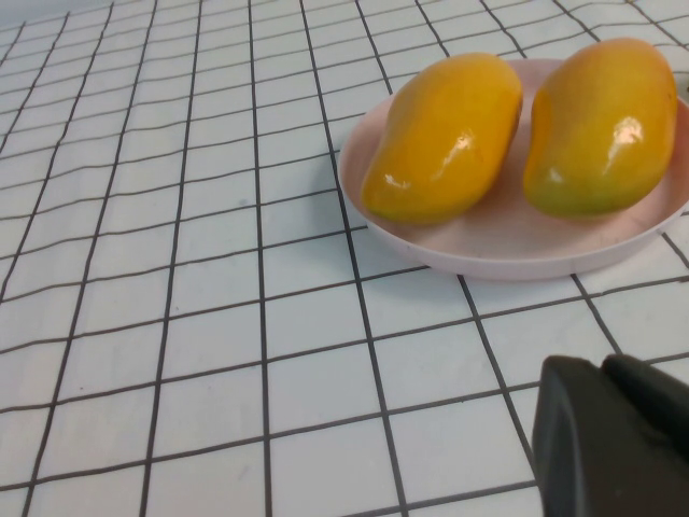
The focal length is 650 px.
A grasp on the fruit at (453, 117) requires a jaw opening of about 0.061 meters.
